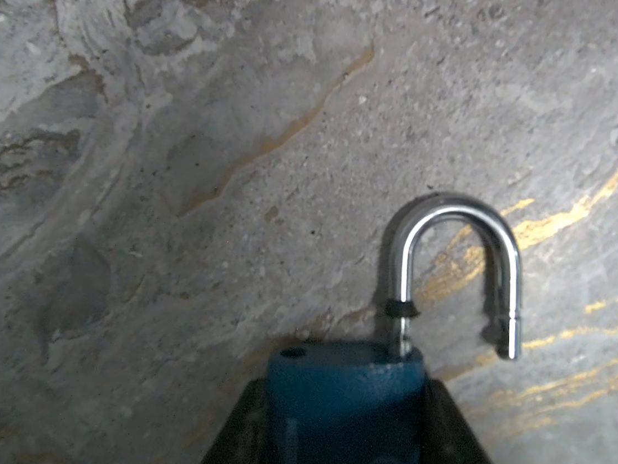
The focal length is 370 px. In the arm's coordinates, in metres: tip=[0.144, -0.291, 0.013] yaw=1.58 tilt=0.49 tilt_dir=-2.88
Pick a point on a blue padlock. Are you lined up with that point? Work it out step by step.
Blue padlock: at (344, 439)
Going straight down, the gripper lands at: (346, 411)
Offset right in the image ≈ 0.001 m
Offset up in the image ≈ 0.004 m
Image right, in the arm's axes = (cos(yaw), sin(yaw)) = (cos(1.58), sin(1.58)) = (-0.009, 1.000)
Image up, in the arm's axes = (-sin(yaw), cos(yaw)) = (-1.000, -0.009)
Move = offset right · image right + offset up · image up = 0.001 · (-0.009, 1.000) + 0.004 · (-1.000, -0.009) = (-0.004, 0.001) m
New position = tip + move = (0.144, -0.291) + (-0.004, 0.001) = (0.140, -0.290) m
Distance to move = √((-0.004)² + 0.001²) = 0.004 m
Lined up (within 0.02 m)? 0.004 < 0.02, so yes
